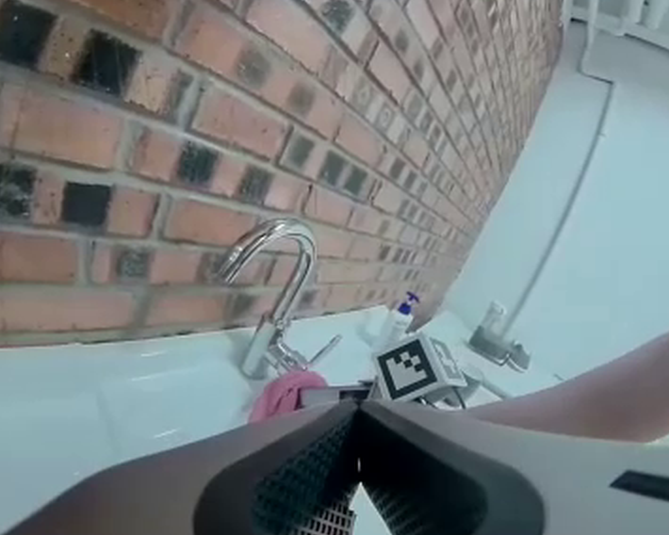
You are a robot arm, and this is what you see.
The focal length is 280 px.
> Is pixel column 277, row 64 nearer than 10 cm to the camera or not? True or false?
false
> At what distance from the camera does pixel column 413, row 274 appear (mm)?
Roughly 953 mm from the viewpoint.
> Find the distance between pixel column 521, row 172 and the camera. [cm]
Around 132.4 cm.
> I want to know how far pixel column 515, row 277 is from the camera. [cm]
The camera is 134.1 cm from pixel column 515, row 277.
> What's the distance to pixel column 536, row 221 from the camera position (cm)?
About 128.3 cm from the camera.
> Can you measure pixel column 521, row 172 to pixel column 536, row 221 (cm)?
About 29.1 cm.
